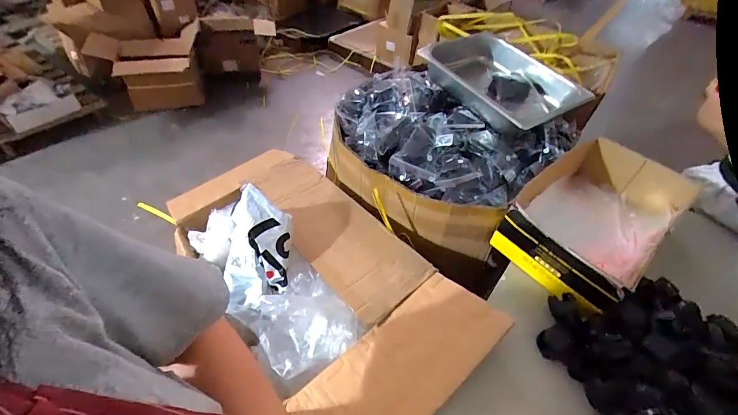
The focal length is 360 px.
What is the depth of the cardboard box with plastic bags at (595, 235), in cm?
66.8
